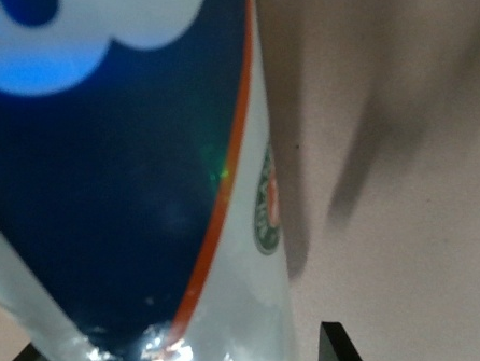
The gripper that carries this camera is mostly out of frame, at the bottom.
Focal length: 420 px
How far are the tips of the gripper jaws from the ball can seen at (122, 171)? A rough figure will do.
0.11m
